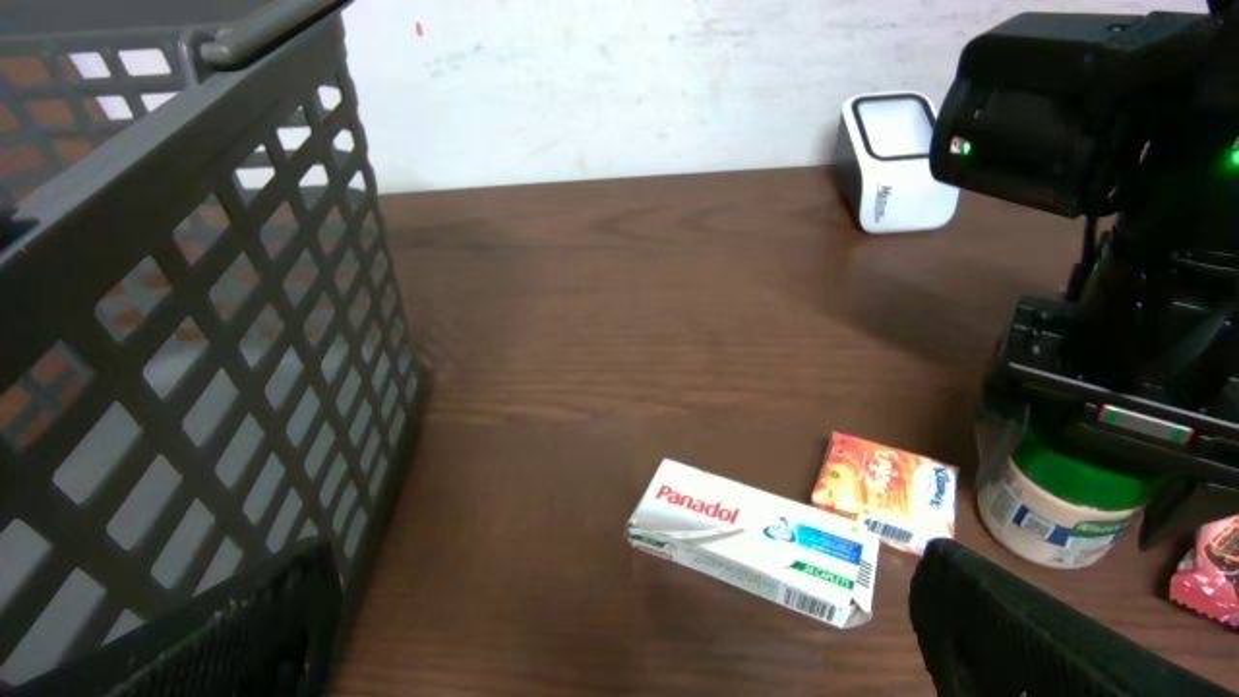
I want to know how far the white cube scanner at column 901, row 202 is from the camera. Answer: It's about 54.5 cm away.
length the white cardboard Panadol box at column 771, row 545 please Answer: I make the white cardboard Panadol box at column 771, row 545 about 12.5 cm.
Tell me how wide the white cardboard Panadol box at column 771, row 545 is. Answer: About 5.2 cm.
